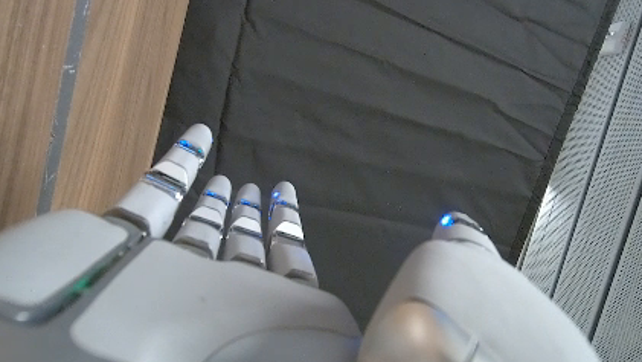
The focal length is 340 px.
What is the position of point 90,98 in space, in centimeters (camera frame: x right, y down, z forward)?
(-18.7, -6.2, 26.9)

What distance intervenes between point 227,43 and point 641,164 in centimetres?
156.5

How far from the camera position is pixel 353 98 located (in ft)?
2.187

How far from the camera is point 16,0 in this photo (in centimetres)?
16.8

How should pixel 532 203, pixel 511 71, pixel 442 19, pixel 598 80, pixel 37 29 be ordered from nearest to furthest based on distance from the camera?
pixel 37 29 < pixel 442 19 < pixel 511 71 < pixel 532 203 < pixel 598 80

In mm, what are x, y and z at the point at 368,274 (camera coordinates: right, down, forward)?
(105, 192, 757)

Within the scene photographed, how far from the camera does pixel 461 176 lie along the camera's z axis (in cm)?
77.7

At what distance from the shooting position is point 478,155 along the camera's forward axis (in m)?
0.778

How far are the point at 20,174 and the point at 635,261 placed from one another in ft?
5.637

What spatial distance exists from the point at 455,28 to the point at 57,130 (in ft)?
2.342

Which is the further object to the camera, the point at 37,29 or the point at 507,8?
the point at 507,8

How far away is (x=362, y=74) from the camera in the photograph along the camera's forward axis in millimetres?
663

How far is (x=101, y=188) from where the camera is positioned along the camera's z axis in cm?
33.2

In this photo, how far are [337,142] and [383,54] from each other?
0.184 m

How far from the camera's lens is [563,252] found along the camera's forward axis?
151.8 cm

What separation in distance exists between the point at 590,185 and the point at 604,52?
1.839 ft

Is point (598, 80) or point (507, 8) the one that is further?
point (598, 80)

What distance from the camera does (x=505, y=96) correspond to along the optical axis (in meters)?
0.766

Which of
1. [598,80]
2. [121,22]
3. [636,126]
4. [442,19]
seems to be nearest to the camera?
[121,22]

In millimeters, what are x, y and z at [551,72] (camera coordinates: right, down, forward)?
(520, -227, 781)

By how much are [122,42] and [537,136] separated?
0.850m

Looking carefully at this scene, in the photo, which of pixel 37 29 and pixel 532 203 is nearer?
pixel 37 29

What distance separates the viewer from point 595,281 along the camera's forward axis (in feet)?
4.487
